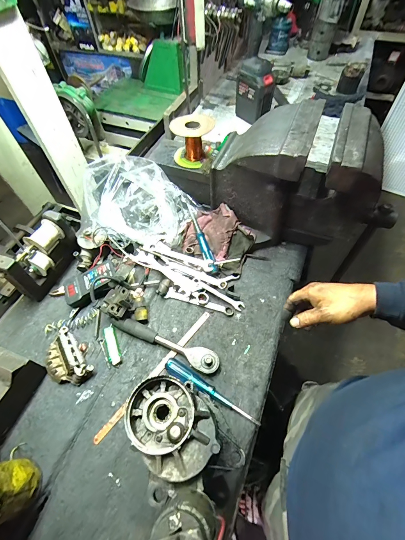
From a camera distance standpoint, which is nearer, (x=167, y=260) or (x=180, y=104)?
(x=167, y=260)

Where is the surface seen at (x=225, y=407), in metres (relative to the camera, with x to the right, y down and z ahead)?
(0.042, 0.252, 0.487)

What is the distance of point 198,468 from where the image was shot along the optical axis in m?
0.284

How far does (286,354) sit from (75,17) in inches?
76.66

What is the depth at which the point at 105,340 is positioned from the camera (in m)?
0.547

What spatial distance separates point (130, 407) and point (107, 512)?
9.84 inches

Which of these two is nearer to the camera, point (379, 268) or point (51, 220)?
point (51, 220)

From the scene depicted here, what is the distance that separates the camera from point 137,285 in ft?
2.007

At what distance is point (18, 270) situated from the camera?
0.515m

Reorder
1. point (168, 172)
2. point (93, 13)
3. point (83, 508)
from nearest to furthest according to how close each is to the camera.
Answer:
point (83, 508)
point (168, 172)
point (93, 13)

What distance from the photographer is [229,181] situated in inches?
22.75

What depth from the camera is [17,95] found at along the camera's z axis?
59.0 centimetres

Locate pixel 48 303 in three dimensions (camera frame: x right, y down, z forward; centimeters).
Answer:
(-34.8, 7.6, 60.1)

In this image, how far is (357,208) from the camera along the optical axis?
21.53 inches

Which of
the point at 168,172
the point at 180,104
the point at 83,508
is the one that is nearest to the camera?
the point at 83,508

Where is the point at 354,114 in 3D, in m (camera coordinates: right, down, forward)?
(0.288, -0.293, 0.502)

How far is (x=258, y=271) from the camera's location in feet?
2.088

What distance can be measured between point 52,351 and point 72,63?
5.591 ft

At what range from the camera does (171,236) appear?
68.2cm

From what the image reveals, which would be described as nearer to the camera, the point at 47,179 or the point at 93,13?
the point at 47,179

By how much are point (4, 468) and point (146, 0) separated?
1.532 meters

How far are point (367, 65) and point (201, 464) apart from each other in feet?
4.782

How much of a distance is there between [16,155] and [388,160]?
7.642ft
